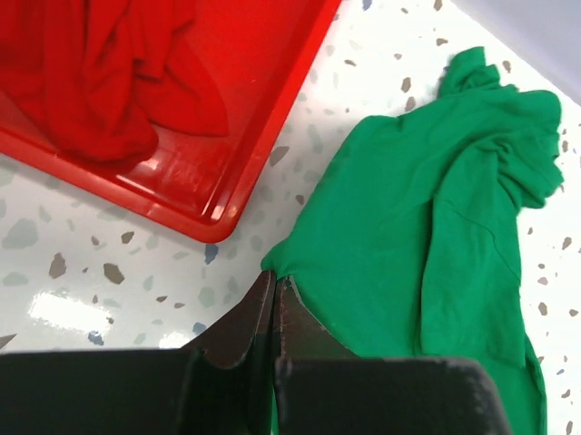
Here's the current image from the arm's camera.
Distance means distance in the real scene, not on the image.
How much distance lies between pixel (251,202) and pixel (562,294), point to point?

46.0 centimetres

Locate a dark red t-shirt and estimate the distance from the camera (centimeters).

(100,72), 27.6 centimetres

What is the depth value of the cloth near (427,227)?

39.1 centimetres

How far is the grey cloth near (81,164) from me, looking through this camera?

no grey cloth in this image

